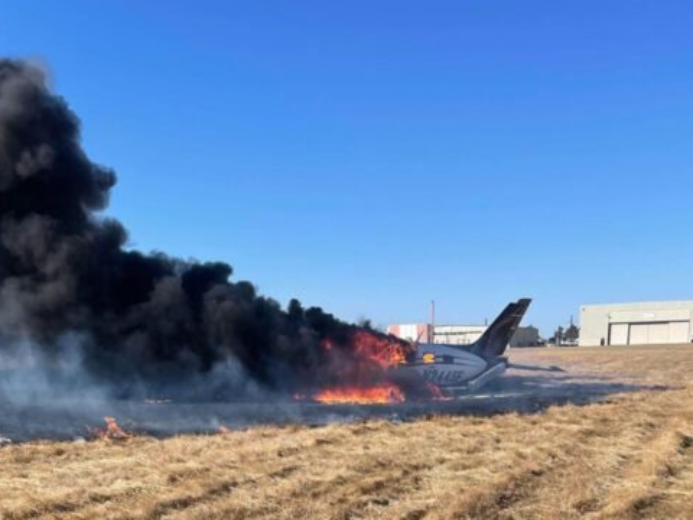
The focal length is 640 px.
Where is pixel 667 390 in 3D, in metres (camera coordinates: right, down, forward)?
(13.03, 5.31, 26.27)

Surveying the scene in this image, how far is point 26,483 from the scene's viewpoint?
10.4 m

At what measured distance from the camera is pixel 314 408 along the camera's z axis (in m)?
20.1

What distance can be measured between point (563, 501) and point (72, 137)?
59.7 feet

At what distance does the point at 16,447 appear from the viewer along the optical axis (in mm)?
13714

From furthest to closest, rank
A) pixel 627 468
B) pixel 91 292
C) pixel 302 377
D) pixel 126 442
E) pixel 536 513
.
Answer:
1. pixel 302 377
2. pixel 91 292
3. pixel 126 442
4. pixel 627 468
5. pixel 536 513

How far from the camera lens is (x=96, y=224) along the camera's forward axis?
21032 millimetres

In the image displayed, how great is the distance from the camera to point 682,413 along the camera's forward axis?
18.8m

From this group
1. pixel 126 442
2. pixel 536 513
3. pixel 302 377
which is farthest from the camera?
pixel 302 377

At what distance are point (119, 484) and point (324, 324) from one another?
49.7ft

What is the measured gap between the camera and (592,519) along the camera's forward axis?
877cm

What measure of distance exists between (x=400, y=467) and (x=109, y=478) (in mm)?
5104

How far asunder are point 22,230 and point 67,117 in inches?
172

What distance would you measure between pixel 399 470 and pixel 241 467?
2.86 m

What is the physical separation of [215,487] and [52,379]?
47.5ft

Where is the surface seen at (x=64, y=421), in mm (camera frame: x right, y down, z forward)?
(-7637, 4355, 17094)

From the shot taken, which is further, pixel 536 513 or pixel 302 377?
pixel 302 377

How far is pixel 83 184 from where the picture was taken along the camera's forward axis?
20742mm

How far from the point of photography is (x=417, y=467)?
38.7ft

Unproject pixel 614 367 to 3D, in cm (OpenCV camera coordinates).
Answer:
(1882, 757, 4542)

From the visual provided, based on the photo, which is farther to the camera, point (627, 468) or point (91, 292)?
point (91, 292)

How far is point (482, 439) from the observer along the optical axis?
1461cm

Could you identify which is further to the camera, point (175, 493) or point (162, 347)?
point (162, 347)
